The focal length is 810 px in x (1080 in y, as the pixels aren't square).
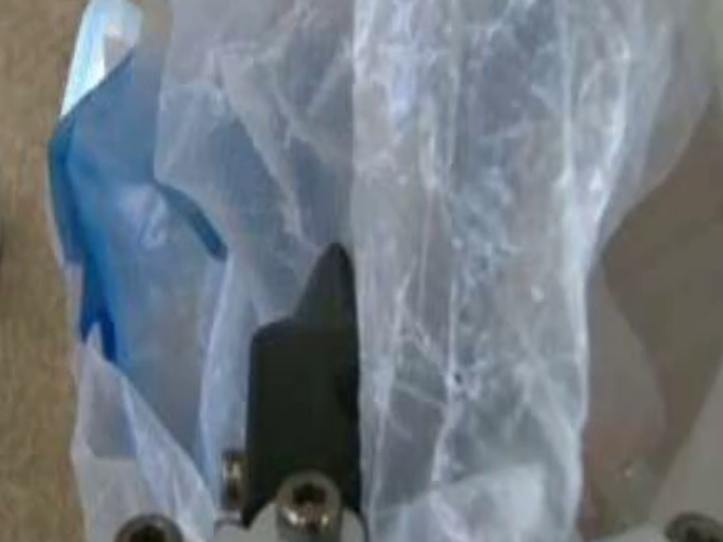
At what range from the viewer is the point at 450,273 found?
0.101 metres

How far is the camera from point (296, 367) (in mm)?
115

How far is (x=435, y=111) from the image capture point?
106 millimetres

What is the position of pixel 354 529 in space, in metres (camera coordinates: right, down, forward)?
(-0.001, 0.024, 0.097)

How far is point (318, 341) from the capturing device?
11.8cm

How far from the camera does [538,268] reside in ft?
0.337

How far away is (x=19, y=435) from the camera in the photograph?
1.446ft

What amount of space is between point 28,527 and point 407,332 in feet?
1.272

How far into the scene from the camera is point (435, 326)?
10.0 cm

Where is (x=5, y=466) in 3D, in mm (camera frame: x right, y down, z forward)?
(-198, 82, 430)

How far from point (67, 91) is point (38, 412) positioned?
0.554ft

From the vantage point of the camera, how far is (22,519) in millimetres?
424

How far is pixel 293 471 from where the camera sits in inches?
4.11

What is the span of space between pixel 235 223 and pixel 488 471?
7.6cm

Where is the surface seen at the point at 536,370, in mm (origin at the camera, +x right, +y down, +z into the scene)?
(21, 9, 100)
